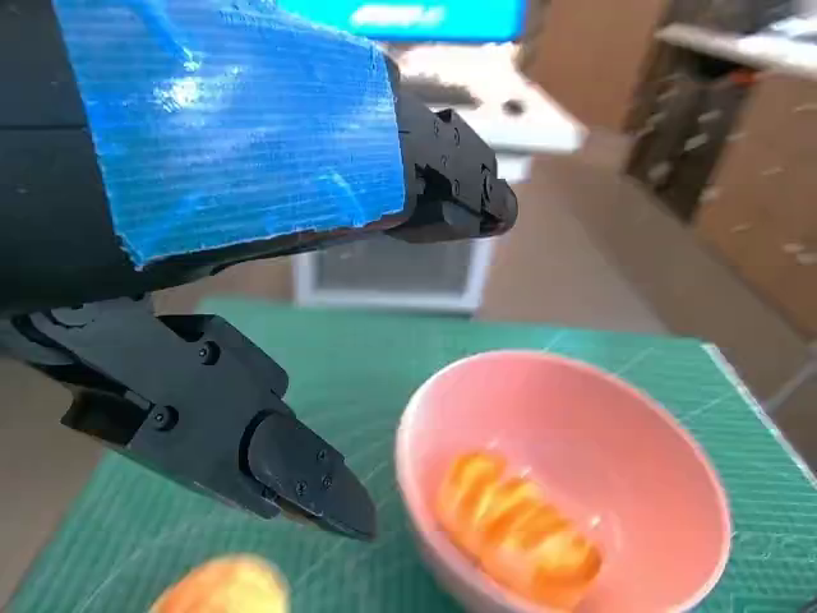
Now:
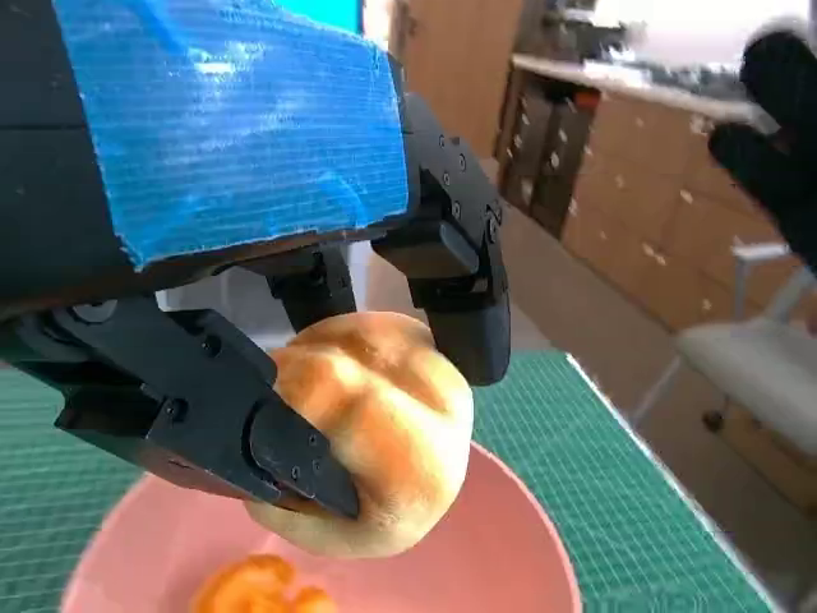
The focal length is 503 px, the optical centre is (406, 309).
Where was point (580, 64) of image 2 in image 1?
[737, 38]
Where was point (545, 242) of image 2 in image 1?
[672, 227]
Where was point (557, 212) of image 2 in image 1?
[690, 196]
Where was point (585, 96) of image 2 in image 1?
[738, 74]
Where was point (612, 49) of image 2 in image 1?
[781, 17]
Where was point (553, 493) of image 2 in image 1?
hidden
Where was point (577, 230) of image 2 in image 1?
[711, 218]
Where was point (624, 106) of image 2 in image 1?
[787, 86]
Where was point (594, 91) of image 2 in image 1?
[747, 69]
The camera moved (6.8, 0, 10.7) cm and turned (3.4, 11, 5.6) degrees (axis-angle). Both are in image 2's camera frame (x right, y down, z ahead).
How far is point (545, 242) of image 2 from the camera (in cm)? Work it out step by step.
Match in image 1: (672, 227)
Lens distortion: small
Without the rotation = (672, 227) rotated by (-3.4, -11, -5.6) degrees = (550, 243)
Parallax in x = 550 - 545 = 5 px, too small to triangulate
Depth: about 273.9 cm
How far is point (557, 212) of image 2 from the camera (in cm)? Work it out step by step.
Match in image 1: (690, 196)
Lens distortion: small
Without the rotation = (690, 196) rotated by (-3.4, -11, -5.6) degrees = (562, 215)
Parallax in x = 562 - 557 = 5 px, too small to triangulate
Depth: about 275.7 cm
